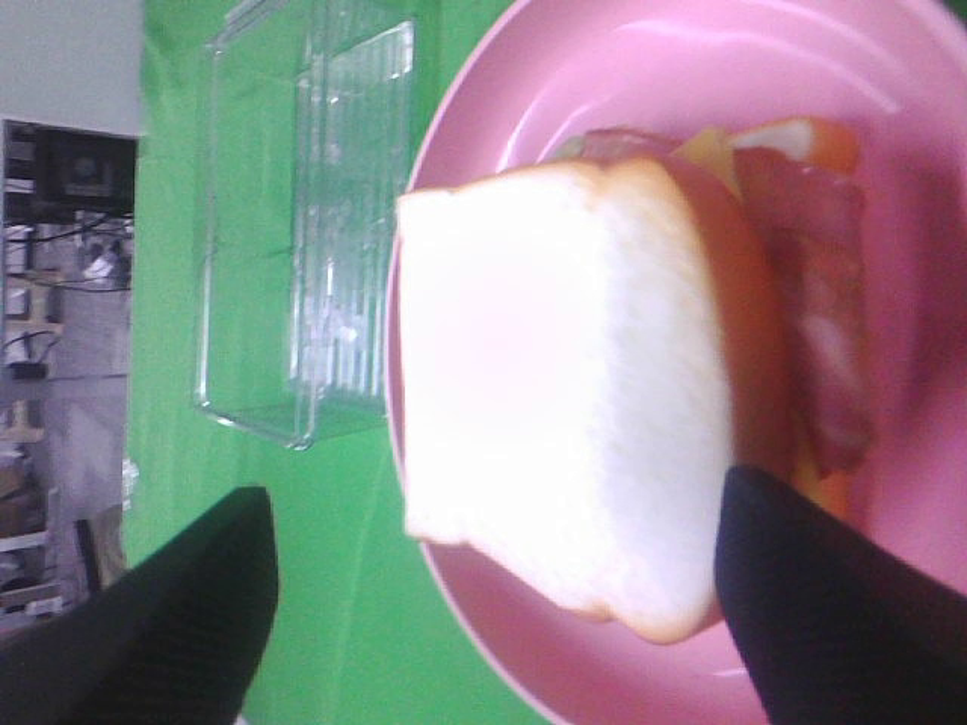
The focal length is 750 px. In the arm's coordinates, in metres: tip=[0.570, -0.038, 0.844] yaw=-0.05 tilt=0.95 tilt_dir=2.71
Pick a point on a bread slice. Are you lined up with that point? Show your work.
Bread slice: at (593, 354)
Where the gripper would land, going straight down: (654, 489)
Offset right in the image ≈ -0.016 m
Offset up in the image ≈ 0.025 m
Image right, in the arm's axes = (cos(yaw), sin(yaw)) = (cos(-0.05), sin(-0.05)) = (0.999, -0.050)
Image up, in the arm's axes = (-sin(yaw), cos(yaw)) = (0.050, 0.999)
Move = offset right × image right + offset up × image up = -0.016 × (0.999, -0.050) + 0.025 × (0.050, 0.999) = (-0.015, 0.026) m
Target = tip + move = (0.570, -0.038) + (-0.015, 0.026) = (0.555, -0.012) m
Distance to move = √((-0.015)² + 0.026²) = 0.030 m
Lined up (within 0.02 m)? 0.030 ≥ 0.02, so no
